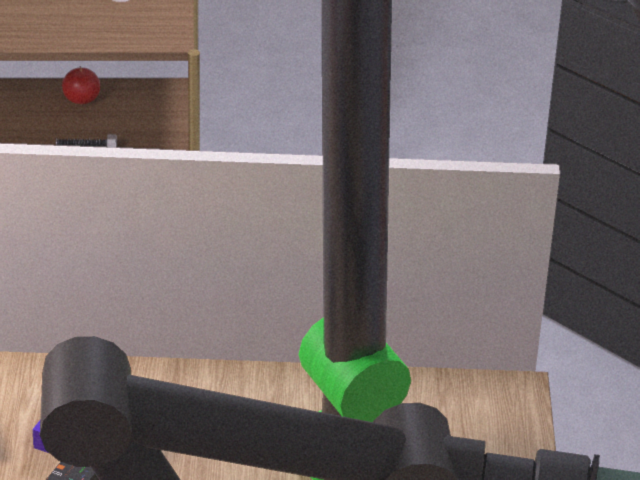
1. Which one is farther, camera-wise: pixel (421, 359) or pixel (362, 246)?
Probably pixel (421, 359).
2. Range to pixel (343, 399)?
The camera is 2.35 m from pixel (343, 399).
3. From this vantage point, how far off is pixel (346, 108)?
I'd estimate 2.15 m.
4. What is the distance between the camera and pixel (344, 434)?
It's roughly 2.16 m from the lens.
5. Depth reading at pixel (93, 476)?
About 2.40 m from the camera.
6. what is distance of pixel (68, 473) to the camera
Pixel (68, 473) sits about 2.40 m away.
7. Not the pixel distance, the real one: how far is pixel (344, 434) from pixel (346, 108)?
Straight line: 0.33 m.
